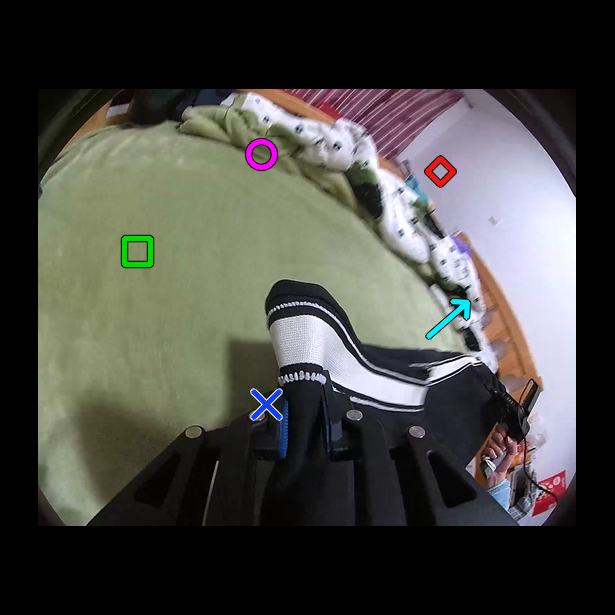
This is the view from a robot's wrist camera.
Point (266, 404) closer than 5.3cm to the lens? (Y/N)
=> N.
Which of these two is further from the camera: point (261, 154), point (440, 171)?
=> Point (440, 171).
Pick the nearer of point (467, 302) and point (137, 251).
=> Point (137, 251).
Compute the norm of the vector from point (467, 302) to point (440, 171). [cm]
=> ~183.8cm.
